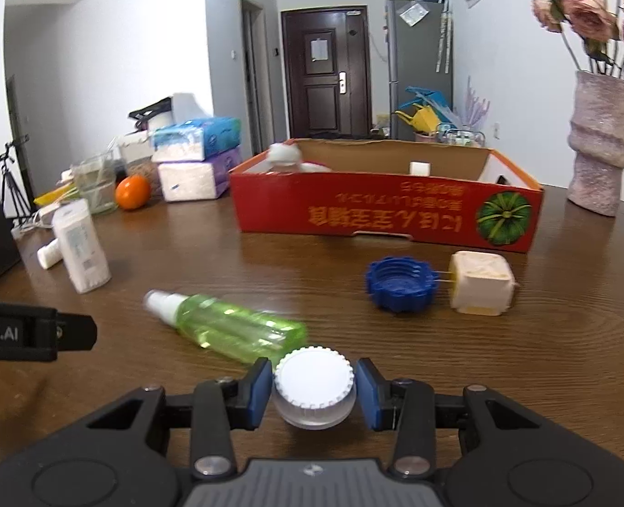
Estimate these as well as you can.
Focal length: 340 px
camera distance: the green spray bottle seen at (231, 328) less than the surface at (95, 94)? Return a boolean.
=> True
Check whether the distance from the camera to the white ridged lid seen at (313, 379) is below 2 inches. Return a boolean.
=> False
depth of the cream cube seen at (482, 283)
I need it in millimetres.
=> The camera is 219 millimetres from the cream cube seen at (482, 283).
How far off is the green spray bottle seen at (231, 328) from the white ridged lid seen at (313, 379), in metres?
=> That's roughly 0.088 metres.
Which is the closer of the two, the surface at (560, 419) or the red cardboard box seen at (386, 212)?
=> The surface at (560, 419), by the look of it.
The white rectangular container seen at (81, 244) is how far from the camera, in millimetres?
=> The camera is 279 millimetres from the white rectangular container seen at (81, 244).
